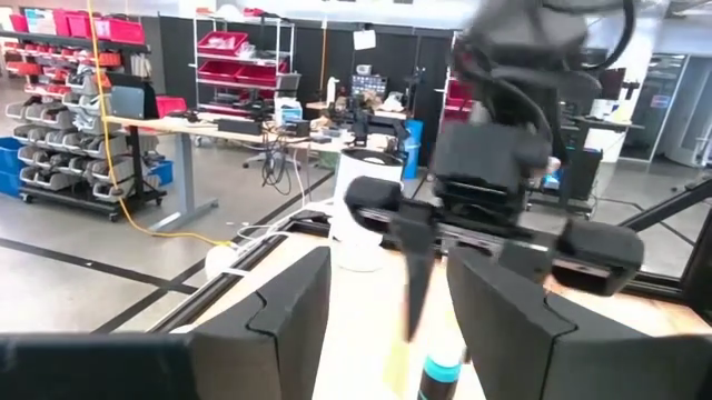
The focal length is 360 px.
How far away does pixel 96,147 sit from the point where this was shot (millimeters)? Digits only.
2437
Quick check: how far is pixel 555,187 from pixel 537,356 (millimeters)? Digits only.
4244
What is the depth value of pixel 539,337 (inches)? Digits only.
2.4
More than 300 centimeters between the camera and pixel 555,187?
yes
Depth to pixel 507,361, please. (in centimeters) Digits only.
7.2
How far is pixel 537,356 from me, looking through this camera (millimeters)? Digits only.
62
